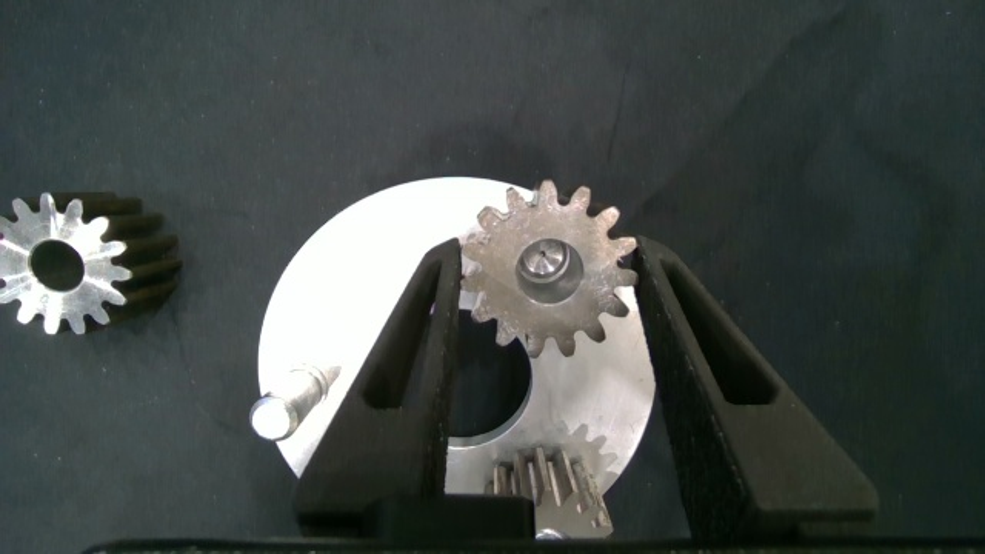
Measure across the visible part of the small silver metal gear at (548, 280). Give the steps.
Physical size ≈ 3.5 cm
Endpoints: (545, 180), (551, 337)
Apparent size = √((551 - 545)² + (337 - 180)²) = 157 px
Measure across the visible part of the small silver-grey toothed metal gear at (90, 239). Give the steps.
Physical size ≈ 3.7 cm
Endpoints: (90, 193), (90, 316)
Apparent size = 316 - 193 = 123 px
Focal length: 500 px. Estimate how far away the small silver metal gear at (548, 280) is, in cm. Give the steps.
Depth = focal length · physical size / apparent size = 500 · 3.5 / 157 = 11.1 cm
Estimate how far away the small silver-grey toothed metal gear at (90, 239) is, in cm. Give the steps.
Depth = focal length · physical size / apparent size = 500 · 3.7 / 123 = 15.0 cm
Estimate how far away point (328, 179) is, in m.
0.17
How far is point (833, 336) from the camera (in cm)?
17.9
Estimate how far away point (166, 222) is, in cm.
16.8
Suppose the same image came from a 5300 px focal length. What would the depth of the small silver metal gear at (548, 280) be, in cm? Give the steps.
Depth = focal length · physical size / apparent size = 5300 · 3.5 / 157 = 118.2 cm
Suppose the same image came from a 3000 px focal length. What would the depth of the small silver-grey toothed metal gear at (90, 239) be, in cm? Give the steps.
Depth = focal length · physical size / apparent size = 3000 · 3.7 / 123 = 90.2 cm
